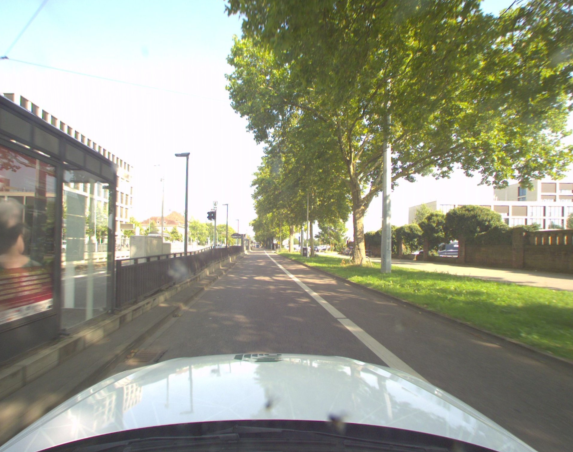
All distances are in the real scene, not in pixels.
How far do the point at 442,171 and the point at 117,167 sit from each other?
73.9ft

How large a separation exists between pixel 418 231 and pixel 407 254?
2660 millimetres

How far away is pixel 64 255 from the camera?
19220mm

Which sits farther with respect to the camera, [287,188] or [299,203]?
[299,203]

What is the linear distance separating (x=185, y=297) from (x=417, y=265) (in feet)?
60.0

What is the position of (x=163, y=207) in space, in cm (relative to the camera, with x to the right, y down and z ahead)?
(-333, -48, 744)

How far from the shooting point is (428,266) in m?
20.3

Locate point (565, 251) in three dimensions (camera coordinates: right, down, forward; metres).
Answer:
(14.09, 1.34, 16.53)

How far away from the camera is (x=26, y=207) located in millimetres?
40122

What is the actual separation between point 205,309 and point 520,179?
70.9 feet

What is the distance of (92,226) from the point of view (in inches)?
160

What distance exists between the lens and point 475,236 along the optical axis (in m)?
22.6

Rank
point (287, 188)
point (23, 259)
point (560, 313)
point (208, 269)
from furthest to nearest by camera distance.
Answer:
point (287, 188), point (23, 259), point (208, 269), point (560, 313)

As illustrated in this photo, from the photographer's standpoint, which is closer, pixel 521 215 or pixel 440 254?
pixel 440 254

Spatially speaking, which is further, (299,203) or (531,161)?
(299,203)

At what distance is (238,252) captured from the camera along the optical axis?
3662 centimetres

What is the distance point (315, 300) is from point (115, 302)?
497cm

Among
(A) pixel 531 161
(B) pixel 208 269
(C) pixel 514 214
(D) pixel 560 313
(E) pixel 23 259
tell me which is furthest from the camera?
(C) pixel 514 214

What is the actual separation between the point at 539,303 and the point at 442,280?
16.2ft

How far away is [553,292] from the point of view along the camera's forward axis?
9327 mm

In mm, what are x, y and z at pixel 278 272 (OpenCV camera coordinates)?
(-575, 2661, 16566)

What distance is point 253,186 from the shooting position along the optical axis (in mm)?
35623

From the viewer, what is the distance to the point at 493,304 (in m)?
7.02
